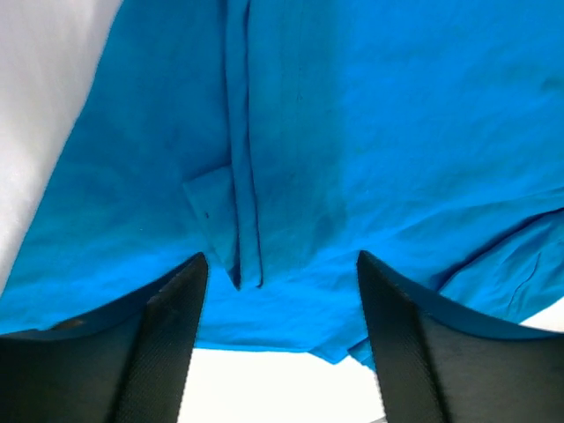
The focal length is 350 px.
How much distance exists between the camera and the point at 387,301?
101mm

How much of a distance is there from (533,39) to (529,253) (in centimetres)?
17.3

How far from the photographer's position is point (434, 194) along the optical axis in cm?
18.7

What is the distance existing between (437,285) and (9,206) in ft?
0.868

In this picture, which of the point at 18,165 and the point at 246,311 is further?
the point at 246,311

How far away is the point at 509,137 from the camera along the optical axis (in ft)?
0.604

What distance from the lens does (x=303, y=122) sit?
14.0 centimetres

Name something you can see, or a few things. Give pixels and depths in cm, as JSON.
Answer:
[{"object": "blue cloth", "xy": [352, 132], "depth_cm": 15.2}]

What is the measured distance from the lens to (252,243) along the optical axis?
15.4 cm

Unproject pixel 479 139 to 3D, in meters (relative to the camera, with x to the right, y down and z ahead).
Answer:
(0.102, -0.039, 0.179)

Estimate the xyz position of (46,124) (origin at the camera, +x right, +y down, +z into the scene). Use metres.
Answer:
(-0.078, -0.029, 0.112)

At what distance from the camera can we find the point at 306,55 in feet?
0.408

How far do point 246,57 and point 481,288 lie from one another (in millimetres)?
261

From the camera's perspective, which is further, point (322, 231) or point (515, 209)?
point (515, 209)

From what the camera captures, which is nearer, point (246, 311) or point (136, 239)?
point (136, 239)

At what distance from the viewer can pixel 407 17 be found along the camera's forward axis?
129 millimetres

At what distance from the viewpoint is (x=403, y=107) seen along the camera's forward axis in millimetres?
153

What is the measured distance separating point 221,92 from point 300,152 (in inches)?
1.62
